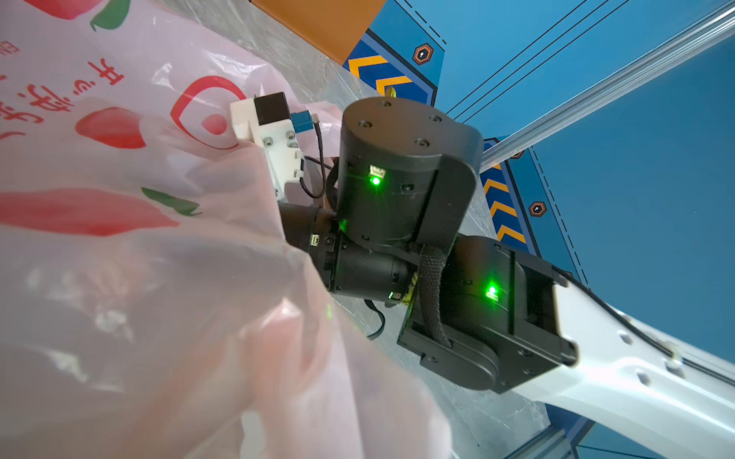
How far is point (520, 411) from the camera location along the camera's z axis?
0.540 m

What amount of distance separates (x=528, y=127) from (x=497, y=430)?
0.772 meters

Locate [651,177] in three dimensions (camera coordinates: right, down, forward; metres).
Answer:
(0.679, -0.105, 0.594)

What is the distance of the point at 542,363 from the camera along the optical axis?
0.123 m

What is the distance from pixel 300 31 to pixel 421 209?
0.559 m

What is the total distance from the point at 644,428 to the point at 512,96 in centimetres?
76.6

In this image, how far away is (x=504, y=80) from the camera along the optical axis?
0.652 m

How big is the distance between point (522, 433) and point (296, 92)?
75.8 cm

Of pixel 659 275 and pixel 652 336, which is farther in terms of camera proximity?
pixel 659 275

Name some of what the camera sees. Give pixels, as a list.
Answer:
- plastic bag (119, 199)

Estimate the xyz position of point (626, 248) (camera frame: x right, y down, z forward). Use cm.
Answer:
(63.0, 5.0, 60.2)

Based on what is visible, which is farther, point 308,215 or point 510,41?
point 510,41

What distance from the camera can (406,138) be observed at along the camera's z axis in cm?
10.8

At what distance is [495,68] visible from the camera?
623 millimetres

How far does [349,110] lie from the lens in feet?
0.381

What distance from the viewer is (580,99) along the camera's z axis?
70.5cm

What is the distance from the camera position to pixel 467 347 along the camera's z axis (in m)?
0.129

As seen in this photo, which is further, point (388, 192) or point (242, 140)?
point (242, 140)
